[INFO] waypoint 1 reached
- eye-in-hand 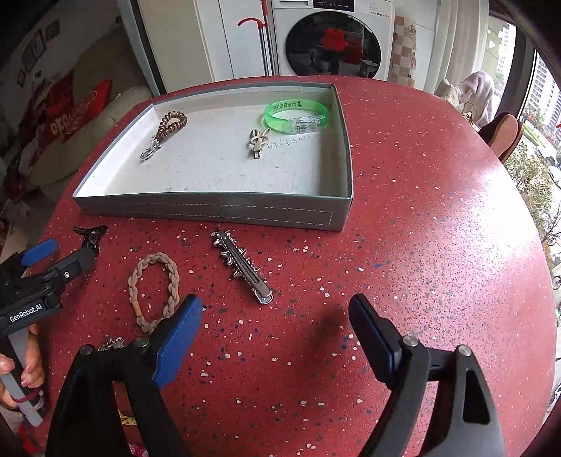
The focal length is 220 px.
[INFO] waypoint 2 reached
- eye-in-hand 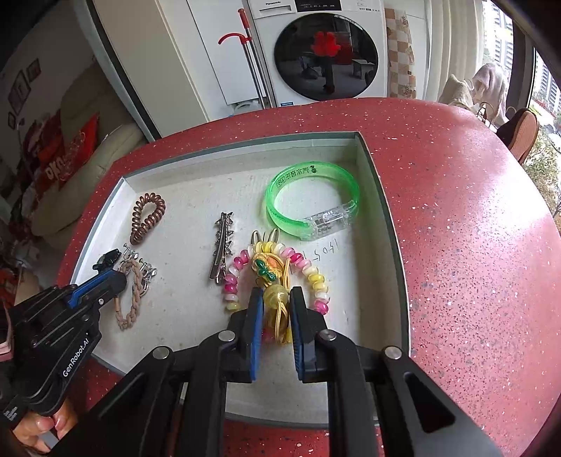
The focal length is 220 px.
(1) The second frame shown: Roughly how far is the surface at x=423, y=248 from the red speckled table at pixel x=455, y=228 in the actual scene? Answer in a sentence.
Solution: Between the surface at x=423, y=248 and the red speckled table at pixel x=455, y=228, the distance is 44 millimeters.
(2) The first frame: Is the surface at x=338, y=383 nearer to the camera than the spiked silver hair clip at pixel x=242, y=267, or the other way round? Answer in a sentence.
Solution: In the depth comparison of the spiked silver hair clip at pixel x=242, y=267 and the surface at x=338, y=383, the closer one is the surface at x=338, y=383.
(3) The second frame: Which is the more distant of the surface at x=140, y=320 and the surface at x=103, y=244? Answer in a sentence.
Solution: Of the surface at x=140, y=320 and the surface at x=103, y=244, the one farther from the camera is the surface at x=103, y=244.
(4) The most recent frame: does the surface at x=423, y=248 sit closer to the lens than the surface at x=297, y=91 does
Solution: yes
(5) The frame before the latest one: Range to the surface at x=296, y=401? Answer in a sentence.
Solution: The surface at x=296, y=401 appears at a camera distance of 99 millimeters.
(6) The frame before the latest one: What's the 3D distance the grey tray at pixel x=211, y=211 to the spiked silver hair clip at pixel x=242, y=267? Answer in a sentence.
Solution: Going straight from the grey tray at pixel x=211, y=211 to the spiked silver hair clip at pixel x=242, y=267 covers 49 millimeters.
